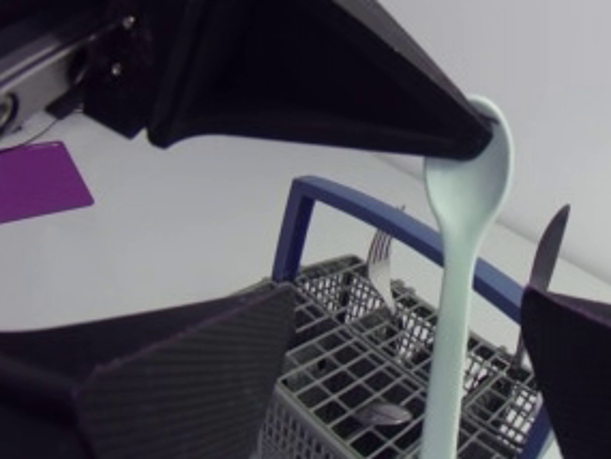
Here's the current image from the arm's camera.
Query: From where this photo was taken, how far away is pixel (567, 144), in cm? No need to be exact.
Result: 66 centimeters from the camera.
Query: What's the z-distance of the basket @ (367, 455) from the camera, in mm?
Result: It's 251 millimeters away.
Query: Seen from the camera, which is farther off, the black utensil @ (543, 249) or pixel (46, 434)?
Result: The black utensil @ (543, 249), by depth.
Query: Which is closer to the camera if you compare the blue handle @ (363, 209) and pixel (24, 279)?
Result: The blue handle @ (363, 209) is closer to the camera.
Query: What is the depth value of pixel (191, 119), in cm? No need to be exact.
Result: Roughly 10 centimeters from the viewpoint.
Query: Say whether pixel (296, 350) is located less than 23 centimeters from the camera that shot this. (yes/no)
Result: No.
